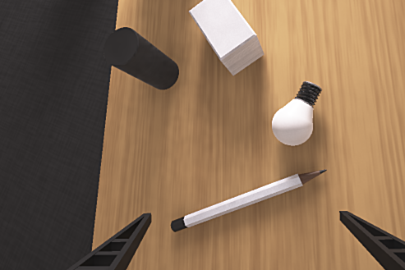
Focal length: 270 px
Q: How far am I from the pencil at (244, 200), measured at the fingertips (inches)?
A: 2.2 in
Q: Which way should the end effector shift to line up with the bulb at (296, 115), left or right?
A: Right
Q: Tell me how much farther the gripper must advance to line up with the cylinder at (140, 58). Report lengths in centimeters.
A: 5.1 cm
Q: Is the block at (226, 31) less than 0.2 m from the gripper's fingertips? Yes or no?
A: Yes
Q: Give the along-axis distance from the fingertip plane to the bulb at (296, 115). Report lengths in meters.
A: 0.040 m
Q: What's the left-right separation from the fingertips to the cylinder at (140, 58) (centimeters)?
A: Left by 6.6 cm
